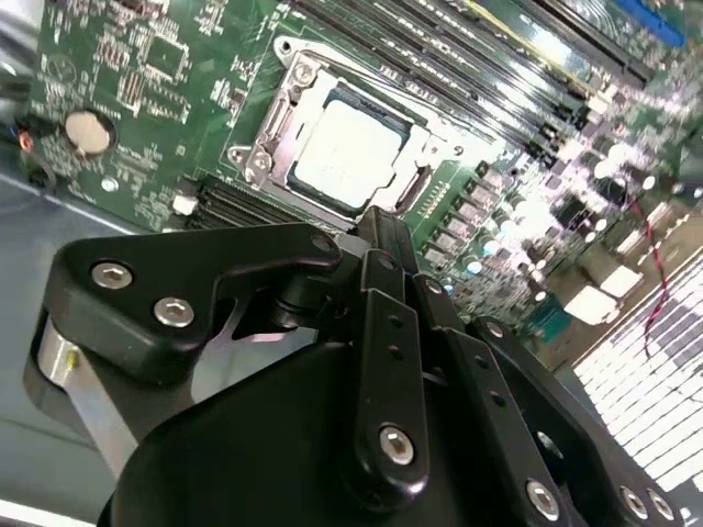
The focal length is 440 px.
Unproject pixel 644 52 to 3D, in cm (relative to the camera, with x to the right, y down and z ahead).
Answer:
(13.2, -9.3, 19.3)

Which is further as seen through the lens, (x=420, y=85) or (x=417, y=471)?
(x=420, y=85)

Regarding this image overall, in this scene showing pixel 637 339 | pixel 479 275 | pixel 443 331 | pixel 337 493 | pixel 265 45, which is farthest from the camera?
pixel 479 275

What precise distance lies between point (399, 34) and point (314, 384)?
0.537 ft

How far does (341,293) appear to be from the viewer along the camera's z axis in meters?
0.114

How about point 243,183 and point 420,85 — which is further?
point 243,183

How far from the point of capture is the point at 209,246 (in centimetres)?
9.3

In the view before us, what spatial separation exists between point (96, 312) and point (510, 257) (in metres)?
0.223

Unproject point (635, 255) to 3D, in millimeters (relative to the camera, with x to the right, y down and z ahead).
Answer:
(151, -3, 228)

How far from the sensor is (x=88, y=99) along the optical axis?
204 millimetres

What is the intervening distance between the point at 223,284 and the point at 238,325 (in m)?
0.021

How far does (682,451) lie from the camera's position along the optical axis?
0.576ft

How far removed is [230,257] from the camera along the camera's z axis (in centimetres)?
9.3

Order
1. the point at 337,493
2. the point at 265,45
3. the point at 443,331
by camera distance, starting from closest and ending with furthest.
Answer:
1. the point at 337,493
2. the point at 443,331
3. the point at 265,45

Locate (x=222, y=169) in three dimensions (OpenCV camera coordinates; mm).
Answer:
(-65, -46, 221)

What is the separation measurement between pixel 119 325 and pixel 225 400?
0.020 meters

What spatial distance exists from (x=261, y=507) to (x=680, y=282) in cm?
22.8

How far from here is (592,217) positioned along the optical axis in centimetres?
22.8

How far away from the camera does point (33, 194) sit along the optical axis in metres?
0.218

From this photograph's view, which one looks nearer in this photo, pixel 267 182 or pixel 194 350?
pixel 194 350

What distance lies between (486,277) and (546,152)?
3.17 inches

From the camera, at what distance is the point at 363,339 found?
8.5cm

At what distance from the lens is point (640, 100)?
0.669ft
